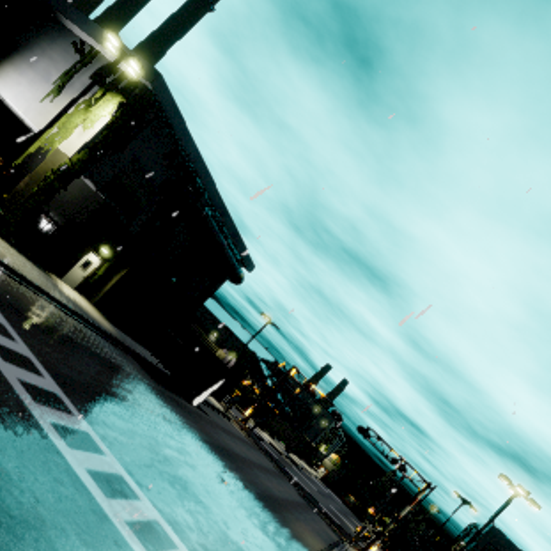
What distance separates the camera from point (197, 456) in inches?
928

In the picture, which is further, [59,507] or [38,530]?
[59,507]

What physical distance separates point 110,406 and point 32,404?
6.13 m

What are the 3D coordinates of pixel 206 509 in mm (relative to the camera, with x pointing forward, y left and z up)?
(17129, 2238, -7401)

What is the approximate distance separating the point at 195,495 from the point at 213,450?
37.7 ft

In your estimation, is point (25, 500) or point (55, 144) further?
point (55, 144)

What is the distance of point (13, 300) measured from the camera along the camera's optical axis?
18603mm

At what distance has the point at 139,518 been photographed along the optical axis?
11.5m

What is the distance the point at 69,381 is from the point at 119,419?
88.6 inches

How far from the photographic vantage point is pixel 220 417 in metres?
49.1

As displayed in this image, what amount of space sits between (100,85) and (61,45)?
13.5ft

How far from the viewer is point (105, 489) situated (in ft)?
36.8

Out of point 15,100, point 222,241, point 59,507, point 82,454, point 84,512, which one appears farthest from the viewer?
point 222,241

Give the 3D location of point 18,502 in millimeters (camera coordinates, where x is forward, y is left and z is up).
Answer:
(7843, 3849, -3388)

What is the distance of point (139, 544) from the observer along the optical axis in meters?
10.3

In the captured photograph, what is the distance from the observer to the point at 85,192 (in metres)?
31.0

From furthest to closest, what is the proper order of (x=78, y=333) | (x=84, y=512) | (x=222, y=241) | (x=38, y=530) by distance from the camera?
(x=222, y=241) → (x=78, y=333) → (x=84, y=512) → (x=38, y=530)

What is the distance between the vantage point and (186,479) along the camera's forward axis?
1831 centimetres

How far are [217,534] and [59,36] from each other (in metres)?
26.6

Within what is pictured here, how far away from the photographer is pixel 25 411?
1108cm

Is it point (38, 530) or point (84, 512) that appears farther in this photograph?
point (84, 512)

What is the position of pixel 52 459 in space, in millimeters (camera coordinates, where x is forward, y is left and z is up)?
(10197, 4300, -3538)

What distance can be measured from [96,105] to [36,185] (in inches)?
189
